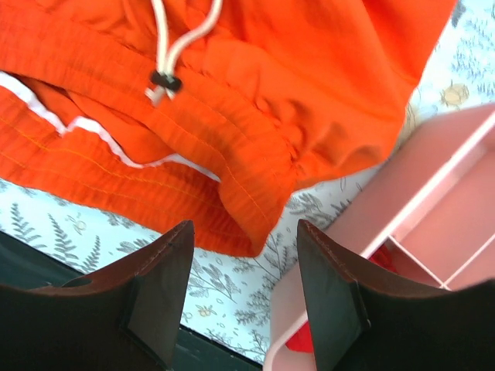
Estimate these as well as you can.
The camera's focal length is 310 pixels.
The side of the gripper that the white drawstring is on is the left.
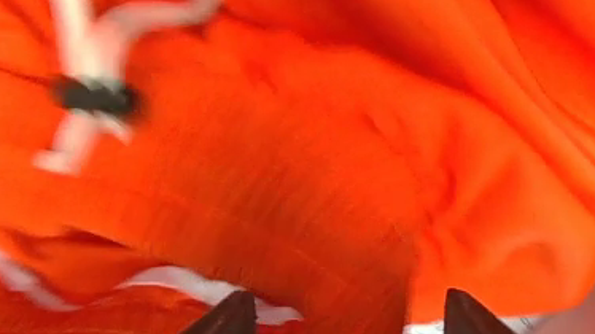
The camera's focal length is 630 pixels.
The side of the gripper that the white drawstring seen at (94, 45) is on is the left.
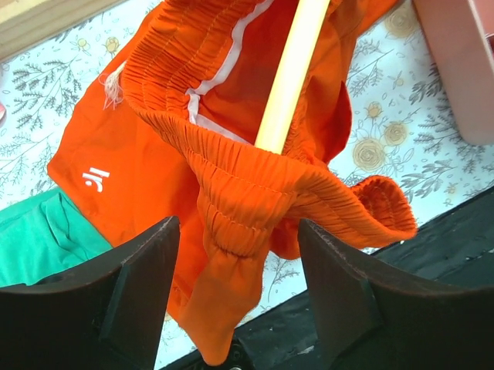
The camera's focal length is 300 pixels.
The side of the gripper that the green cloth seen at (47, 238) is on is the left.
